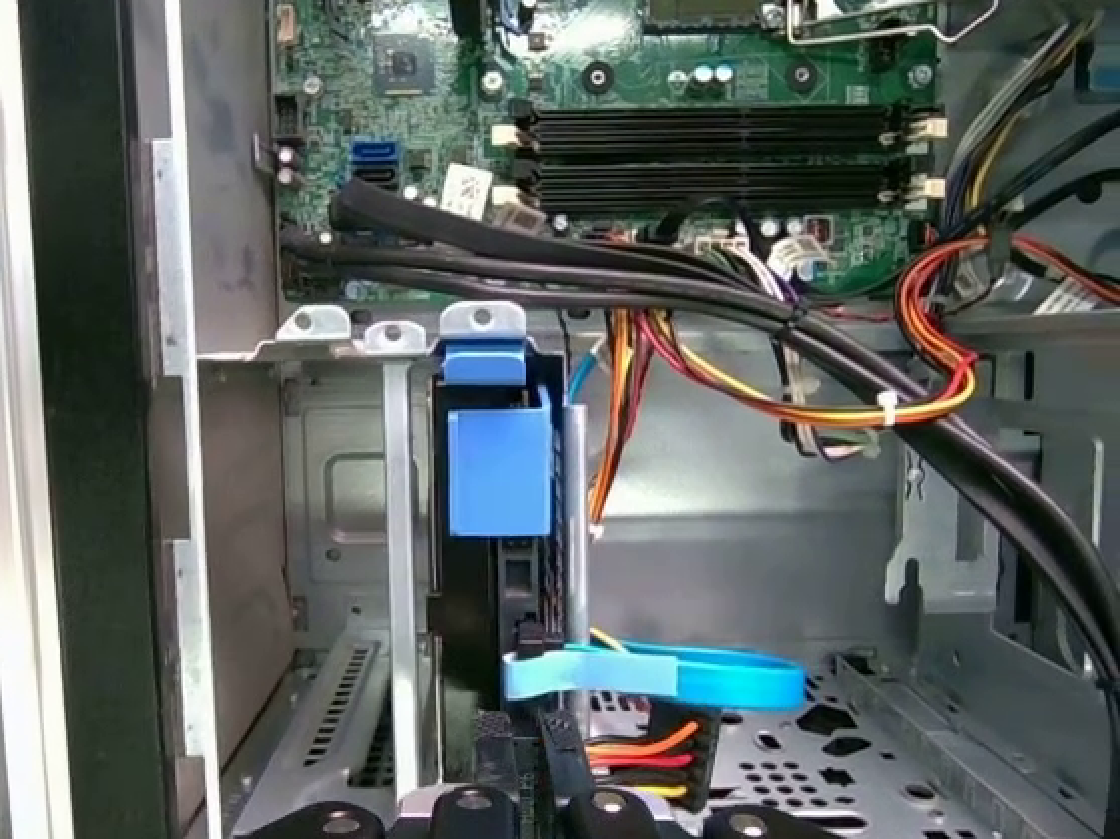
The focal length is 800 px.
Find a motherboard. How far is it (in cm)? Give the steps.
Pixel: (601, 85)
Endpoints: (275, 97), (910, 118)
Size in pixels = √((910 - 275)² + (118 - 97)²) = 635 px
Real size ≈ 22.9 cm
Distance = focal length × real size / size in pixels = 800 × 22.9 / 635 = 28.9 cm
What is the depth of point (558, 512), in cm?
17.3
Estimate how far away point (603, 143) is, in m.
0.287
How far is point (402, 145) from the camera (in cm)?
29.3
